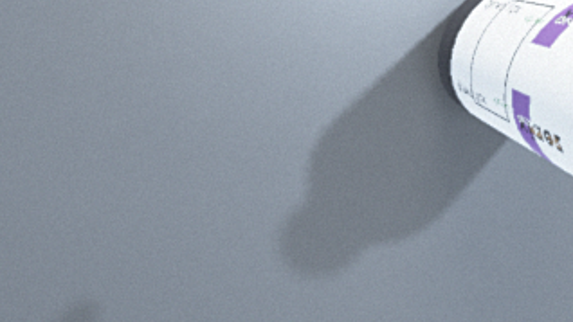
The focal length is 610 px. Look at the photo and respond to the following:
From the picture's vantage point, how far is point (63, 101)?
0.849 ft

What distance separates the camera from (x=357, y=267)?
12.15 inches

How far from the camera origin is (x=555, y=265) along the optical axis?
0.33 metres

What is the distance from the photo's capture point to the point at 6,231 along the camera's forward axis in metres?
0.27

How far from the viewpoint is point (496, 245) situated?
316mm

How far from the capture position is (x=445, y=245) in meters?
0.31

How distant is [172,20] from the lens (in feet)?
0.84

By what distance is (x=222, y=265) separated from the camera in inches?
11.69

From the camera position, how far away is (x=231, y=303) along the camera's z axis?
1.001 ft
